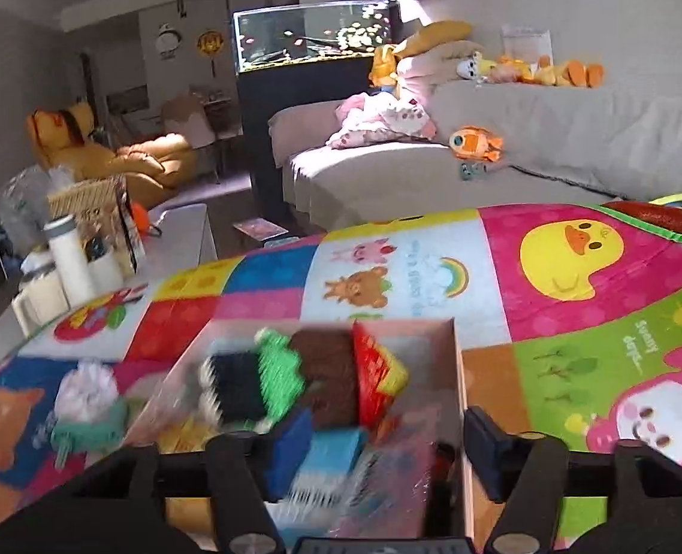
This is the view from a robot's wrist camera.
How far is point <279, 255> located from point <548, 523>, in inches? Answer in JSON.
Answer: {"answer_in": 19.8}
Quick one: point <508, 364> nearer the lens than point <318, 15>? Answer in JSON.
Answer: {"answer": true}
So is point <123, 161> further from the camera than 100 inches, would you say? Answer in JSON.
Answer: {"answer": false}
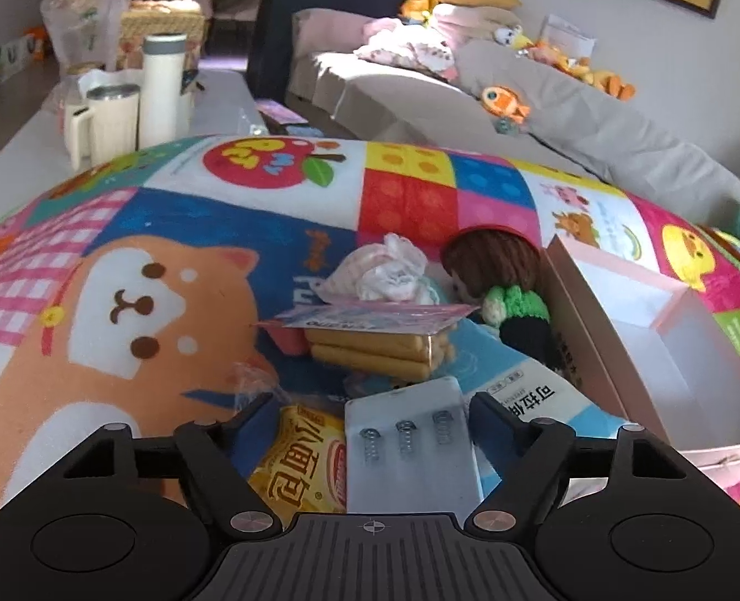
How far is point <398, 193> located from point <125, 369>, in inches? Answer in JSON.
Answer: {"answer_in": 11.6}
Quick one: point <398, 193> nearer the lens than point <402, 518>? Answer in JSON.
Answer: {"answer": false}
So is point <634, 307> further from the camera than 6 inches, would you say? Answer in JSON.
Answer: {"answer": true}
